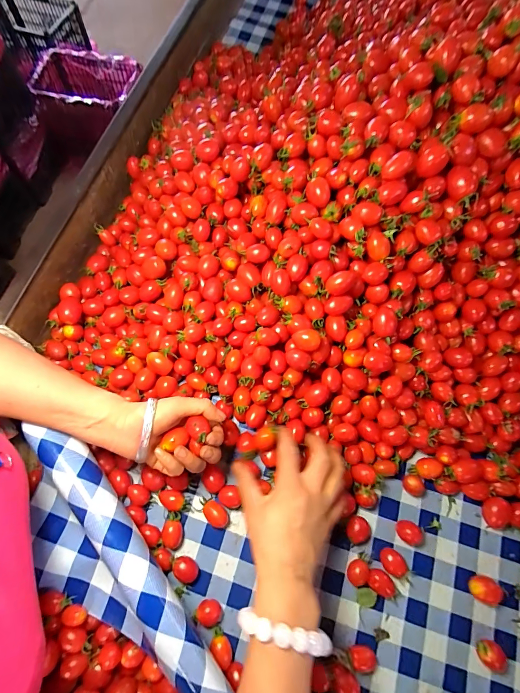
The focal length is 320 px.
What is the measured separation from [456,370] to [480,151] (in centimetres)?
25.0

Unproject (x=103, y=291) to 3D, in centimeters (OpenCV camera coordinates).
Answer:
(-21.9, -7.6, 43.7)

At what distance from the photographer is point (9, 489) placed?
0.24 meters

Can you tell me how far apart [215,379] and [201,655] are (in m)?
0.27

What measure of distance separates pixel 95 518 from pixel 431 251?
1.490ft

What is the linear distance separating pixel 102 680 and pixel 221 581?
0.14m

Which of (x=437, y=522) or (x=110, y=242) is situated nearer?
(x=437, y=522)

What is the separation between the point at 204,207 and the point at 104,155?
0.531 ft

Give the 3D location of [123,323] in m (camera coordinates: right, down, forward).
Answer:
(-0.194, -0.031, 0.443)

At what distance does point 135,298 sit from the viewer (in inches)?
17.25

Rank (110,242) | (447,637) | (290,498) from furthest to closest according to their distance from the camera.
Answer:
(110,242)
(447,637)
(290,498)

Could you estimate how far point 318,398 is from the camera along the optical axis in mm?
390

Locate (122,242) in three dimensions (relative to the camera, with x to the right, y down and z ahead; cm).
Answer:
(-21.7, -16.0, 49.6)

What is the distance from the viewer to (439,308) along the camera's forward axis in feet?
1.39

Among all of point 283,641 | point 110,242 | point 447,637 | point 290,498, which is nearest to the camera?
point 283,641

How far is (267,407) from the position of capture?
405 mm

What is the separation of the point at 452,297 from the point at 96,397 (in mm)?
434

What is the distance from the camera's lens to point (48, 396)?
1.009ft

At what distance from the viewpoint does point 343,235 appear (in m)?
0.39

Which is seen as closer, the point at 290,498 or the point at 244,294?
the point at 290,498

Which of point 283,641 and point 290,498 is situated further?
point 290,498

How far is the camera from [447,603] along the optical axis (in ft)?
1.24

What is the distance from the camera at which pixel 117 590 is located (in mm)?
310
